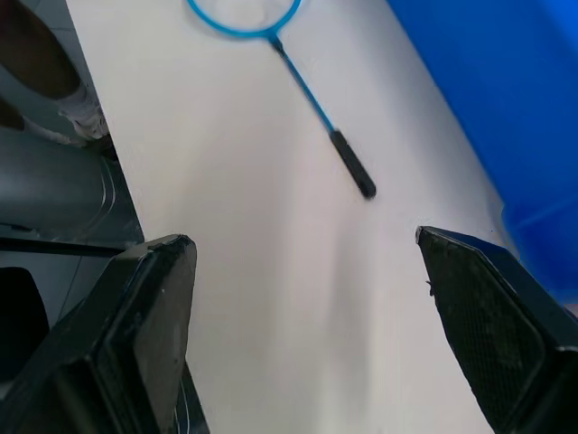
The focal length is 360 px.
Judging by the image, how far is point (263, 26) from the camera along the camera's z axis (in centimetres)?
20.9

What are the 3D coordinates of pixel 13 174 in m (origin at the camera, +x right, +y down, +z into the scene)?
(-0.231, -0.033, 0.294)

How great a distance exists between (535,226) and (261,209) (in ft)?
0.401

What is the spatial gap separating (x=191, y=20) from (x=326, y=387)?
217mm

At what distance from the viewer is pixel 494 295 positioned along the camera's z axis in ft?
0.215

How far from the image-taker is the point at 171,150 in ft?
0.626

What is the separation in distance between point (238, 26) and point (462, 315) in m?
0.201

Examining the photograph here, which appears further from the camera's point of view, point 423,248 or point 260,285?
point 260,285

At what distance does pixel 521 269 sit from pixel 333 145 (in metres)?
0.127

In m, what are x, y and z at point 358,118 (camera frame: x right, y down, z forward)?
(0.037, -0.050, 0.187)

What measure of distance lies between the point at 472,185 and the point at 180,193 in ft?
0.485

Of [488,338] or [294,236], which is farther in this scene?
[294,236]

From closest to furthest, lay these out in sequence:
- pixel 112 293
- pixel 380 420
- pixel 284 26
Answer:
pixel 112 293
pixel 380 420
pixel 284 26

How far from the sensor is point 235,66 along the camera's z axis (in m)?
0.202

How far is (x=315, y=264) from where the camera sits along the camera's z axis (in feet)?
0.544

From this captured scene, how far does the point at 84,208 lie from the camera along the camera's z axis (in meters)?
0.351

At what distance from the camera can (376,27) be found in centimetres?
20.4

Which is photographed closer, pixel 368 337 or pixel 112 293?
pixel 112 293

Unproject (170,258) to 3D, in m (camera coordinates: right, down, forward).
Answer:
(-0.026, 0.010, 0.076)

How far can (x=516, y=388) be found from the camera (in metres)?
0.062

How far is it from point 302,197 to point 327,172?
19mm

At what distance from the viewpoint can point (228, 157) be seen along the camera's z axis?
0.185m

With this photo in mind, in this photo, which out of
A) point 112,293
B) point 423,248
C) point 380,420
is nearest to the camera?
point 112,293
